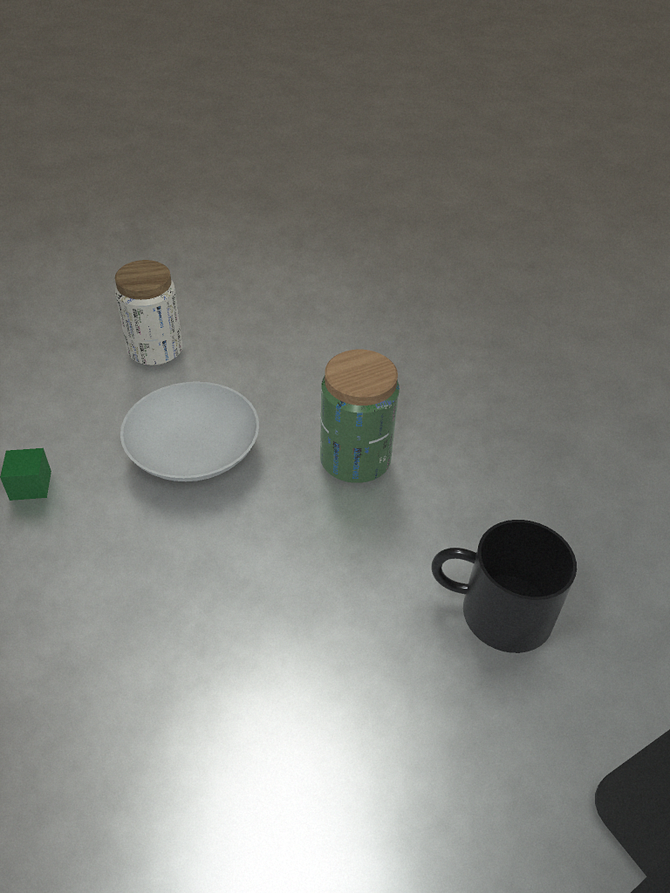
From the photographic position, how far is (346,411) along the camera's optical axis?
2.541ft

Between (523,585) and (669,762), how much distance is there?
0.640 feet

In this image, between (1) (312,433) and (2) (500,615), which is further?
(1) (312,433)

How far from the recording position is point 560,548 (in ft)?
2.311

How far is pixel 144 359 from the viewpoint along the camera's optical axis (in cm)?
96.8

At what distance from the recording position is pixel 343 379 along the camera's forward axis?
776 mm

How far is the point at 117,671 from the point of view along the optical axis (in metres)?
0.693

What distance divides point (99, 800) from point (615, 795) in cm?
40.6

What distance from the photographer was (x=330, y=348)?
101.5 centimetres

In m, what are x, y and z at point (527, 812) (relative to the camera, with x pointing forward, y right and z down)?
(0.620, 0.151, 0.288)

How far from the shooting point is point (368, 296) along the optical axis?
1.096 metres

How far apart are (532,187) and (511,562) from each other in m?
0.809

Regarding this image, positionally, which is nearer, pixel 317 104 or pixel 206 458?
pixel 206 458

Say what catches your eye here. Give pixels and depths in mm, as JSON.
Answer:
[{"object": "mug", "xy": [519, 570], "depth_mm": 762}, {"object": "bowl", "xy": [189, 431], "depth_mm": 897}]

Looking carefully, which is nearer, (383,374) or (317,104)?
(383,374)

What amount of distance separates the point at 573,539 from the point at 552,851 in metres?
0.309

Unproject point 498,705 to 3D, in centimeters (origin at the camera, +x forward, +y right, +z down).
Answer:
(68.1, 14.1, 22.4)

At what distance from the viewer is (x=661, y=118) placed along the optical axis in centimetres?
154.1
